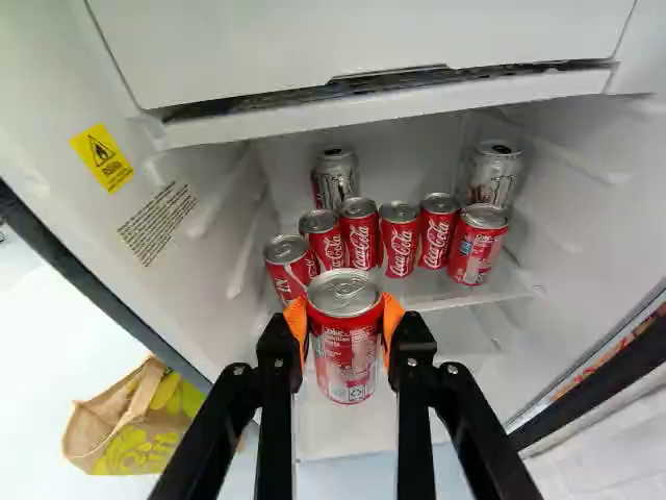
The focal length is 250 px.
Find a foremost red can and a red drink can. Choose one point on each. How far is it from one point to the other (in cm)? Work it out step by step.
Foremost red can: at (346, 302), depth: about 15.8 cm
Red drink can: at (438, 207), depth: about 32.9 cm
Gap in the image plane: about 15.8 cm
Depth gap = 32.9 - 15.8 = 17.1 cm
Total distance = sqrt(gap in the image plane^2 + depth gap^2) = sqrt(15.8^2 + 17.1^2) = 23.3 cm
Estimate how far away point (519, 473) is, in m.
0.079
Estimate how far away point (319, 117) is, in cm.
18.3
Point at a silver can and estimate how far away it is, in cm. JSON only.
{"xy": [495, 167], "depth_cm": 31.0}
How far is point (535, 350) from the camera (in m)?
0.365
